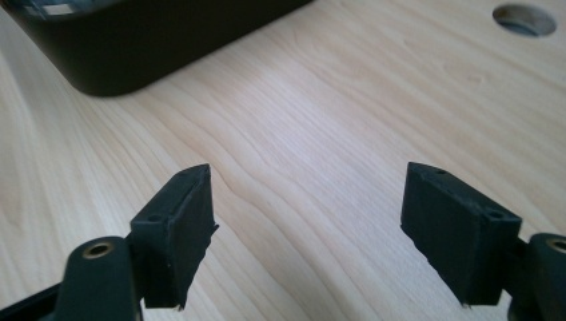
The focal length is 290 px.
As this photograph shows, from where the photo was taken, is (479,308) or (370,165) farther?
(370,165)

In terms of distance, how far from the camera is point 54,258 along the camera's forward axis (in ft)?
0.50

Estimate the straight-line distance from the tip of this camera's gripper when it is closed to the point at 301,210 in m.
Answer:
0.06

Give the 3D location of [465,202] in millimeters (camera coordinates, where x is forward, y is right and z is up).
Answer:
(72, 45, -10)

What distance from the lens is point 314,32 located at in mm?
249

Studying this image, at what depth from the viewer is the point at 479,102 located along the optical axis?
203 millimetres

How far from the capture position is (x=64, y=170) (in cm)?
18.3

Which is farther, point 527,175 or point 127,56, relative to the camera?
point 127,56

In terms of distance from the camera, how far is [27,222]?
6.50 inches

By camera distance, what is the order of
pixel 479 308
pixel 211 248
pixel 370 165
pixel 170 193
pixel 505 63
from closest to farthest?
pixel 170 193
pixel 479 308
pixel 211 248
pixel 370 165
pixel 505 63

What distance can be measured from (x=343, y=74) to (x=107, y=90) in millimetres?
174

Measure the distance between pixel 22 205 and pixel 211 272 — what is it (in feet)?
0.41

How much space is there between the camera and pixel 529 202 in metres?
0.16

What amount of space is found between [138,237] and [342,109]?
16.5cm

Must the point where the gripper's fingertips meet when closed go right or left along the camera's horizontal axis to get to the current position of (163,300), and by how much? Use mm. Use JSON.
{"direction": "left", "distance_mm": 37}

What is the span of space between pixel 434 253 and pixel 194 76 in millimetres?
202

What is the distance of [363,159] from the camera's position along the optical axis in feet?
0.59

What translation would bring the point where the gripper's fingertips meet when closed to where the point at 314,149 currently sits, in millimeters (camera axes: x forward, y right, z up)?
(73, 11, 14)

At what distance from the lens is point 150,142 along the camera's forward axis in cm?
19.2

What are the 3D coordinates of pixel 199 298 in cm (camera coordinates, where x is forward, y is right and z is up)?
(14.1, -4.1, -6.8)

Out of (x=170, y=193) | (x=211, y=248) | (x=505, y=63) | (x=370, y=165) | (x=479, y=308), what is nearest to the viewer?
(x=170, y=193)

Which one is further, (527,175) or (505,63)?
(505,63)

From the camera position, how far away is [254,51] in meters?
0.24

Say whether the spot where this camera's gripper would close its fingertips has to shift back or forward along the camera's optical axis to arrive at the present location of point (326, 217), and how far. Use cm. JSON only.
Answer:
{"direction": "forward", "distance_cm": 4.9}

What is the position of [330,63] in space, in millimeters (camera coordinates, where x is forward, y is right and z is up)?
(228, 38, 76)

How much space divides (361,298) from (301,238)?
41 millimetres

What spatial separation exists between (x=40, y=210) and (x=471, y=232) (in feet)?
0.70
